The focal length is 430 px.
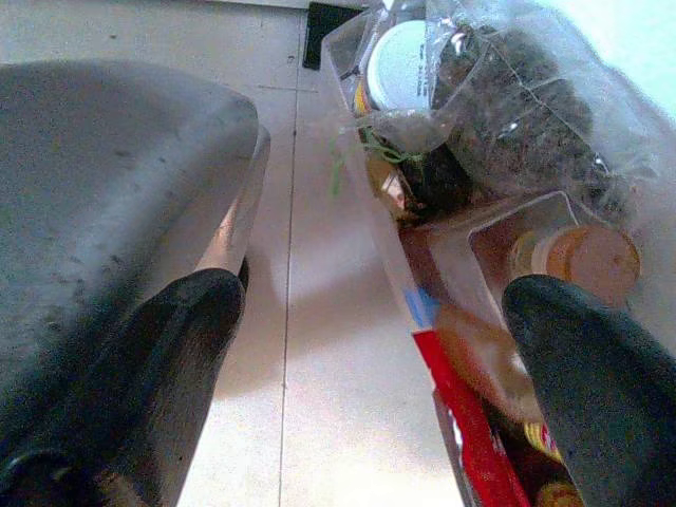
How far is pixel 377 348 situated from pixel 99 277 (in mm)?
523

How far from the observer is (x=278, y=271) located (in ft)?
1.903

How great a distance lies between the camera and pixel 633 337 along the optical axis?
0.069 m

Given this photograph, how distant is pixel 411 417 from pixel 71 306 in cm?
56.2

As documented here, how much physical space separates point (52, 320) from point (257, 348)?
0.512 metres

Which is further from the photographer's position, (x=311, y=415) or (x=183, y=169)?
(x=311, y=415)

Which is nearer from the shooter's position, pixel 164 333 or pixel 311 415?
pixel 164 333

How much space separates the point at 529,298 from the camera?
0.093 metres

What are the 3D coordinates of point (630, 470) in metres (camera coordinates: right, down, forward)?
(0.044, 0.033, 0.064)

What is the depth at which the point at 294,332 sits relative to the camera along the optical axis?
575mm

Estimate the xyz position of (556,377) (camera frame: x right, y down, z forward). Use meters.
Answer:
(0.042, 0.025, 0.083)

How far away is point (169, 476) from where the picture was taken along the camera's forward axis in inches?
2.67

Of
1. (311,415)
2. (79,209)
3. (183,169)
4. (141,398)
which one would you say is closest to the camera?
(141,398)

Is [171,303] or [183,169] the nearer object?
[171,303]

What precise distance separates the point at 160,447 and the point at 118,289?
36 millimetres

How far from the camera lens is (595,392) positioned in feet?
0.234

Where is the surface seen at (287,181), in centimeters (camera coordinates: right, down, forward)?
(-6.9, -9.3, 59.1)

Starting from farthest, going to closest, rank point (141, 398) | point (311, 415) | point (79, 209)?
point (311, 415) → point (79, 209) → point (141, 398)

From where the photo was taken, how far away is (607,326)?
7.2cm

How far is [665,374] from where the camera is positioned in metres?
0.063

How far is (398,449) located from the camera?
1.867 feet

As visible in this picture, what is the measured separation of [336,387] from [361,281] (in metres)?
0.145

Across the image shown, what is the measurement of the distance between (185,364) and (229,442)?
0.548 m
